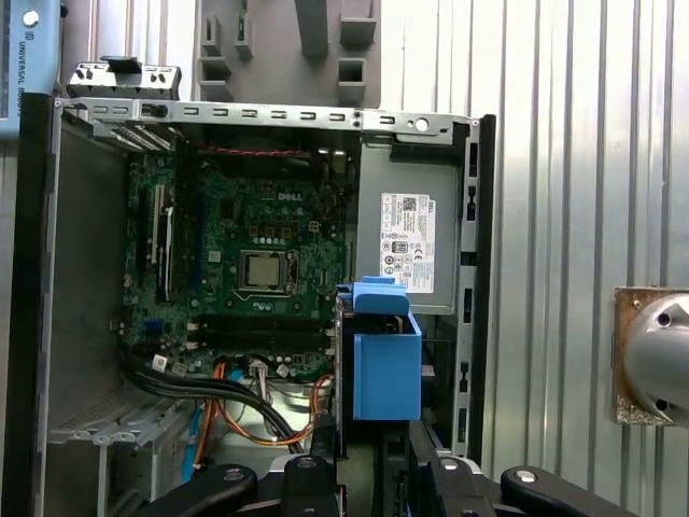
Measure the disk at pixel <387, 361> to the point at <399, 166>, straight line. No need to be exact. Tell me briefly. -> They're about 24 cm apart.
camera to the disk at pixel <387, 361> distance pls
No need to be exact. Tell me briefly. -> Close to 13 cm.
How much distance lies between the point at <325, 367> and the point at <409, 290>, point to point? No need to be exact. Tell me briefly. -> ~18 cm
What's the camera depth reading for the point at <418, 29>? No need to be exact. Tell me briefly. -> 50 cm or so.
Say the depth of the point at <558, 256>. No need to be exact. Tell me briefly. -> Roughly 50 cm.
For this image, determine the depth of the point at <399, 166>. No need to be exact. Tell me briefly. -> Roughly 34 cm.
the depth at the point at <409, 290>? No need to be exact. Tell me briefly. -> Around 33 cm.
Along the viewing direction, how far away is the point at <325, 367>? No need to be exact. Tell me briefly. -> Around 47 cm.
